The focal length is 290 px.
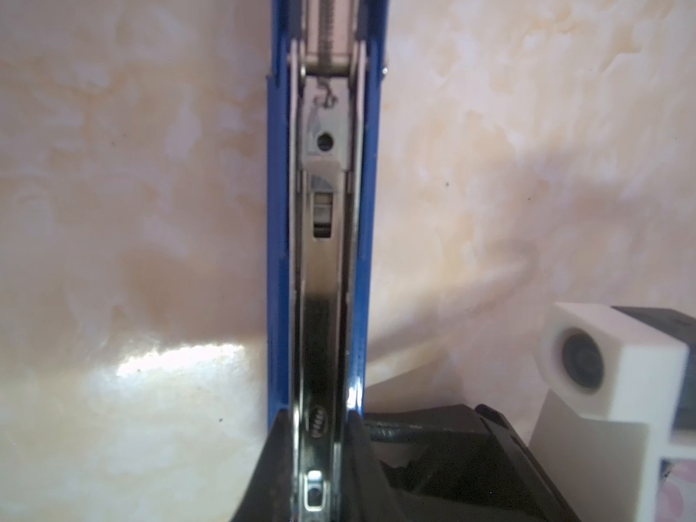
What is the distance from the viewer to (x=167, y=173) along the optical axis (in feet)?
0.259

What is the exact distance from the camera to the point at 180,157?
7.9cm

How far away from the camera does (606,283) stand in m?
0.217

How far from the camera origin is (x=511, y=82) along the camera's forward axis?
0.410 feet

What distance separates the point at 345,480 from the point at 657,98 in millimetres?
231

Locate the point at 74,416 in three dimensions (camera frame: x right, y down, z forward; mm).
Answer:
(-91, 48, 87)

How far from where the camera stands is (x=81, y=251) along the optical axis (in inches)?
2.95

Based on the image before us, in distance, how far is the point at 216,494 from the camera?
0.125 meters

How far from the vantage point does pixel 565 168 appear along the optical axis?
15.8cm

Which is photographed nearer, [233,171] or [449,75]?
[233,171]

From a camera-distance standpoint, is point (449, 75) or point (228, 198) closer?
point (228, 198)

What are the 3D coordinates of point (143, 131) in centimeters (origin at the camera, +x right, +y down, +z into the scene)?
(-5.5, -3.3, 7.3)

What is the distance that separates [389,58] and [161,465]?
6.45 inches

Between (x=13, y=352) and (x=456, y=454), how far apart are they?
0.578 ft

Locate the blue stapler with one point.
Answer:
(365, 226)

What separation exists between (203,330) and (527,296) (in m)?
0.174

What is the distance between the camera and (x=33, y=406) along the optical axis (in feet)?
0.266

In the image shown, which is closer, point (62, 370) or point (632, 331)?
point (62, 370)
